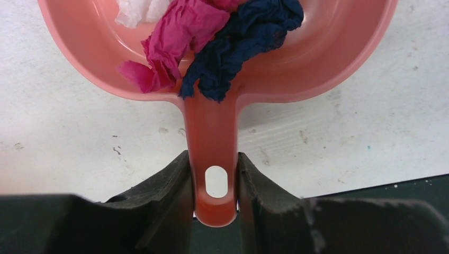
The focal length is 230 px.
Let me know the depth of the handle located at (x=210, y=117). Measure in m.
About 0.11 m.
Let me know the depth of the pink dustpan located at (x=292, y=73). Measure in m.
About 0.12 m.
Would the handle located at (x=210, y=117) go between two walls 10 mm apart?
No.
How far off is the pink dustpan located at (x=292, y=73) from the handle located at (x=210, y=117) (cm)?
About 5 cm.
